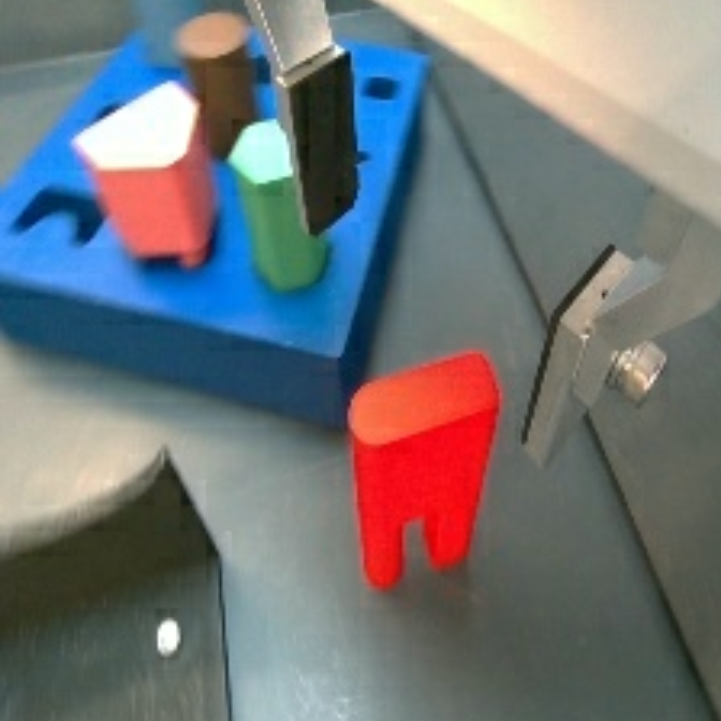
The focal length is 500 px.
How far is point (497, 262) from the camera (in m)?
0.350
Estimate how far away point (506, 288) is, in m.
0.339
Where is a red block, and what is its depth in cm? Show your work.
Pixel: (420, 468)
Edges: (356, 477), (487, 465)
Apparent size = sqrt((487 - 356)^2 + (477 - 465)^2) = 132 px
Real size ≈ 5.2 cm
Depth = focal length * real size / apparent size = 500 * 5.2 / 132 = 19.7 cm
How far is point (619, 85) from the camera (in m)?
0.067
